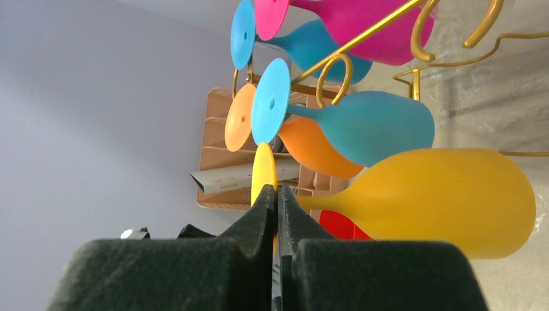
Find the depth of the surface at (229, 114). Roughly 32.6 cm
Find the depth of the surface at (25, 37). Roughly 68.3 cm
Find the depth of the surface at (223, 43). Roughly 90.3 cm
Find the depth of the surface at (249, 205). Roughly 82.0 cm
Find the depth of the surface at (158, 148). Roughly 80.0 cm
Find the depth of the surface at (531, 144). Roughly 34.5 cm
